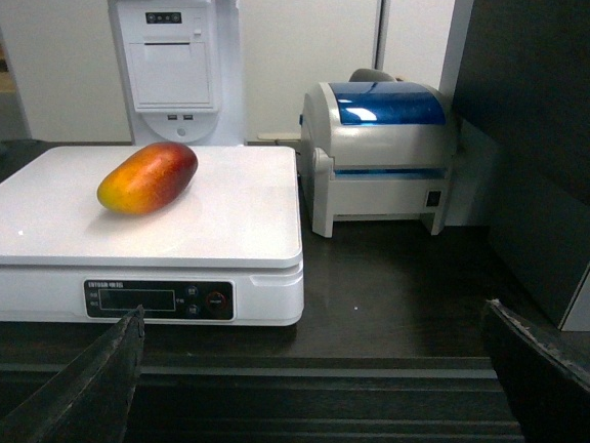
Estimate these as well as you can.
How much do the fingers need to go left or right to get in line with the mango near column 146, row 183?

Left by 13.0 centimetres.

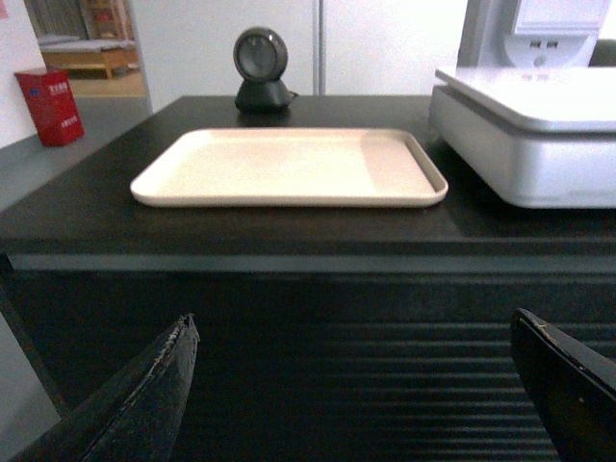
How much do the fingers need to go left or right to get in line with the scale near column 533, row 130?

Right by 16.1 centimetres.

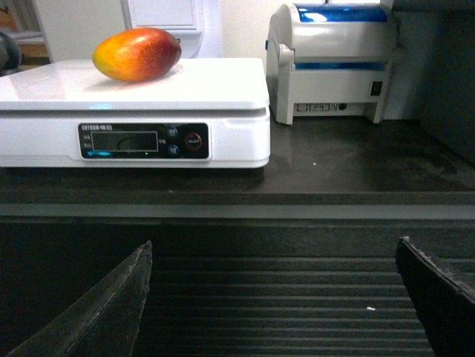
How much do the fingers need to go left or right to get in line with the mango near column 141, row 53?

Left by 12.8 centimetres.

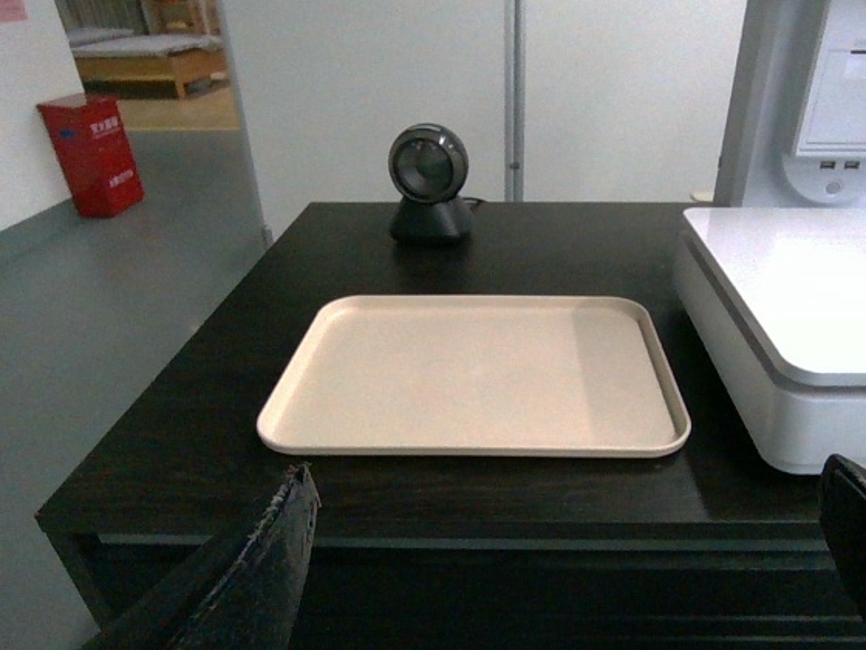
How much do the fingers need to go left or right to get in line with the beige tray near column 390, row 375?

Left by 10.3 centimetres.

